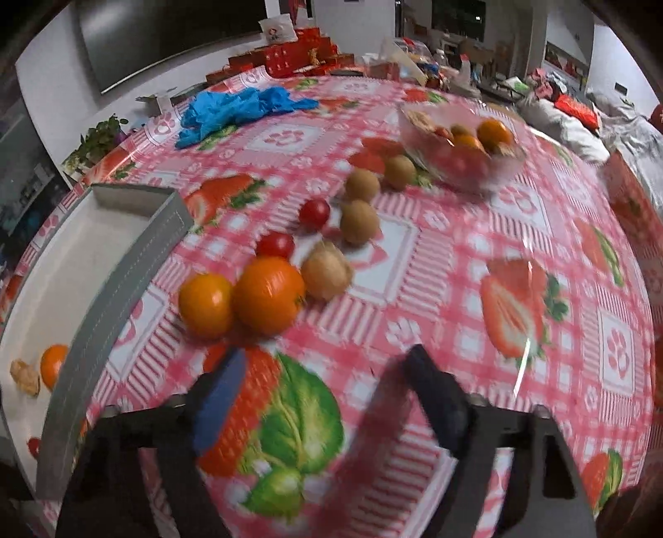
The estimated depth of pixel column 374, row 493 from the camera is 85 millimeters.
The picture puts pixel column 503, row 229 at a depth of 163 millimeters.
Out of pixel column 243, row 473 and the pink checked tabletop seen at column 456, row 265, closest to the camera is pixel column 243, row 473.
